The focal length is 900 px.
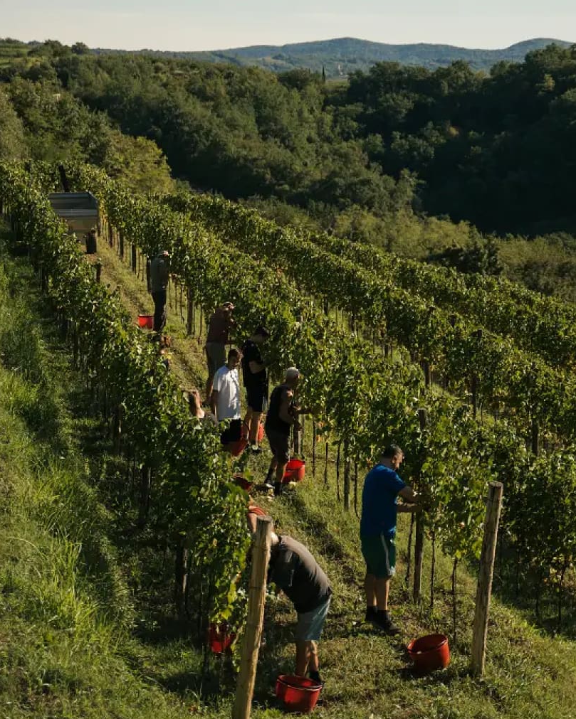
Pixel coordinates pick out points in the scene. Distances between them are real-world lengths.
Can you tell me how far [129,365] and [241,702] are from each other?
16.4 feet

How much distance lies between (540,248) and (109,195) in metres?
26.7

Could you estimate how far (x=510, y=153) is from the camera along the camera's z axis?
233 ft

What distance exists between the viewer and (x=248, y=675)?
6.31 metres

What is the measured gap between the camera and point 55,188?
34.3 metres

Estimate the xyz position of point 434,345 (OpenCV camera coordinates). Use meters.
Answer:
(3.08, -0.30, 18.77)

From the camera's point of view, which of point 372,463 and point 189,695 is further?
point 372,463

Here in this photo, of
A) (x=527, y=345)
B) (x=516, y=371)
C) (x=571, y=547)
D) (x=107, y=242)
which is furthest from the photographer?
(x=107, y=242)

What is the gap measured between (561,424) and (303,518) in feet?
19.1

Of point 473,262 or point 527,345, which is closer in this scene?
point 527,345

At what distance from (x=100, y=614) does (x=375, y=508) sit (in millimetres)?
2456

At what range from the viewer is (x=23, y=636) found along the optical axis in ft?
21.8

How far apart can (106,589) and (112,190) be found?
23.0 meters

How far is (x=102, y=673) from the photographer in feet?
21.5

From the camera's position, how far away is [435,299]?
83.5 ft

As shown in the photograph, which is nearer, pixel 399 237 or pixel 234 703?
pixel 234 703

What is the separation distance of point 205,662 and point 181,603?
1059mm

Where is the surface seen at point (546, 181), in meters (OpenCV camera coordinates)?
(19.89, -13.70, 68.00)

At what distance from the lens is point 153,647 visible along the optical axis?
7.39m

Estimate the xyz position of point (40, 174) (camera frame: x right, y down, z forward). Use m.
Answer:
(-9.08, -6.81, 32.98)

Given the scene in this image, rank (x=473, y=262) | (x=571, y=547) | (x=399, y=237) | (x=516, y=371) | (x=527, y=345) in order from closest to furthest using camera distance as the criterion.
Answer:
(x=571, y=547), (x=516, y=371), (x=527, y=345), (x=473, y=262), (x=399, y=237)

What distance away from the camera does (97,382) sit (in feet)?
41.9

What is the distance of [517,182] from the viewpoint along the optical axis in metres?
68.9
